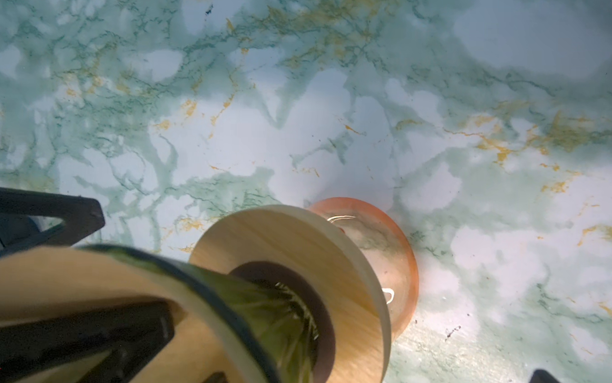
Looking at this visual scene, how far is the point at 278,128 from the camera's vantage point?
24.3cm

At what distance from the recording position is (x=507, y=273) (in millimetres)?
164

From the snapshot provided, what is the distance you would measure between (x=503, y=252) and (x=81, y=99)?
396mm

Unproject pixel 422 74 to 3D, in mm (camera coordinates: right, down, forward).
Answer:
(74, -69, 184)

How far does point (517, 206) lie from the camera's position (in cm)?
15.9

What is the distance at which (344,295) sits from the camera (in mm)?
114

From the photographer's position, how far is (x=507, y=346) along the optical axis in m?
0.167

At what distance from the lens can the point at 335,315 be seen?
117 millimetres

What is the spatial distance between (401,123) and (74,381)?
18.2 cm

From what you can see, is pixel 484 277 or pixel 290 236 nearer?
pixel 290 236

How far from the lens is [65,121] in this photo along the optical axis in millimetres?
372

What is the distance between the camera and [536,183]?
154 mm

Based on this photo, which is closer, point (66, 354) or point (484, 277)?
point (66, 354)

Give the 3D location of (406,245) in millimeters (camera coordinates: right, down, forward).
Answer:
(65, 32, 183)

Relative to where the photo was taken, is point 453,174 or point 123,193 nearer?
point 453,174

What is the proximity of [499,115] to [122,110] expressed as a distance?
0.321 meters

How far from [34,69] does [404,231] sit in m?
0.401
